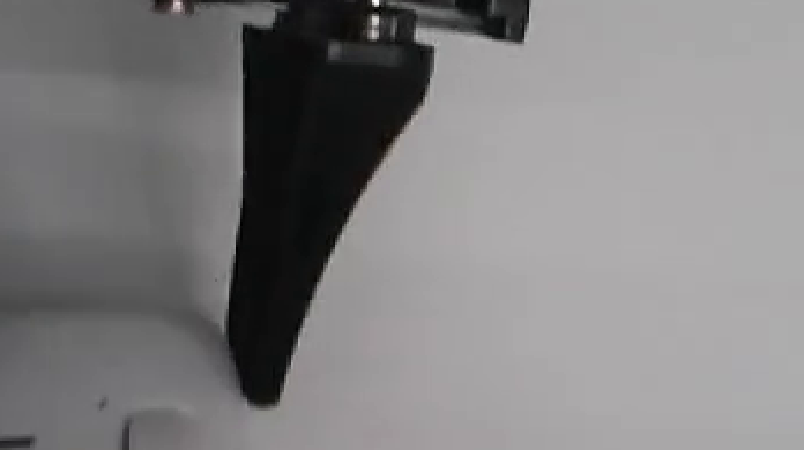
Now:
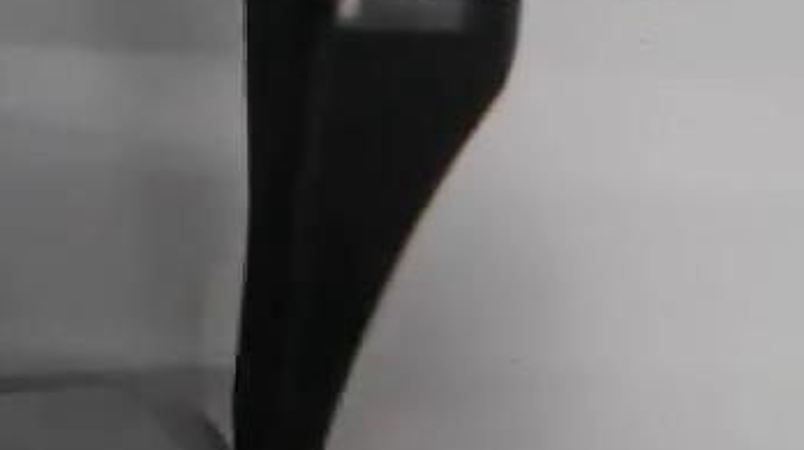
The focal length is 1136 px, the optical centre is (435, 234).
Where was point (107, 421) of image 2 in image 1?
[145, 326]
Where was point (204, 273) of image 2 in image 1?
[195, 240]
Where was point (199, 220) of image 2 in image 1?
[190, 202]
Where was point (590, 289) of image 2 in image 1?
[473, 260]
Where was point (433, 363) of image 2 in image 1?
[361, 308]
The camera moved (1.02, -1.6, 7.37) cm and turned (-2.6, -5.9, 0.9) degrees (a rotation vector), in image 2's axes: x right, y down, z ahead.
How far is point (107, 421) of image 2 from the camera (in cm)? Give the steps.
In image 1: (145, 326)
Lens distortion: small
With the camera's turn undone = (145, 326) rotated by (2.6, 5.9, -0.9) degrees = (268, 276)
Parallax in x = 268 − 107 = 161 px
Pixels from centre = 268 − 435 = -167 px
Depth = (focal length × move right − pixels from centre × move ahead) / parallax = (1136 × 1.02 − (-167) × 7.37) / 161 = (1158.72 − (-1230.79)) / 161 = 2389.51 / 161 = 14.8 cm
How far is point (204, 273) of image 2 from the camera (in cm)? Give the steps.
In image 1: (195, 240)
Lens distortion: small
With the camera's turn undone = (195, 240) rotated by (2.6, 5.9, -0.9) degrees = (315, 192)
Parallax in x = 315 − 204 = 111 px
Pixels from centre = 315 − 435 = -120 px
Depth = (focal length × move right − pixels from centre × move ahead) / parallax = (1136 × 1.02 − (-120) × 7.37) / 111 = (1158.72 − (-884.4)) / 111 = 2043.12 / 111 = 18.4 cm
